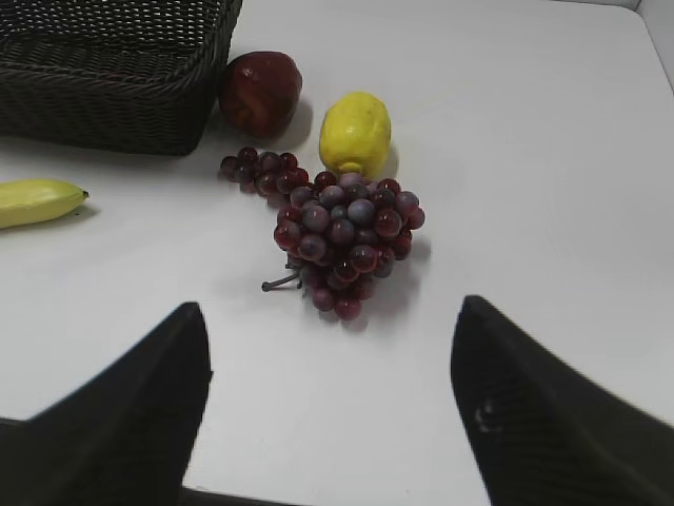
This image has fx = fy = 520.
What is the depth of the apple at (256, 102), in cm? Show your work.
True size ≈ 7.4 cm
Endpoints: (249, 133), (270, 52)
Size in the image = √((270 - 249)² + (133 - 52)²) = 84 px
Distance = focal length · true size / size in the image = 520 · 7.4 / 84 = 45.8 cm
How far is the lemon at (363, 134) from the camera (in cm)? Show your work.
True size ≈ 5.7 cm
Endpoints: (322, 128), (390, 138)
Size in the image = √((390 - 322)² + (138 - 128)²) = 69 px
Distance = focal length · true size / size in the image = 520 · 5.7 / 69 = 43.0 cm
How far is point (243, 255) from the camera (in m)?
0.407
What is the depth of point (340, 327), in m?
0.370
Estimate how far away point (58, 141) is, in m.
0.466
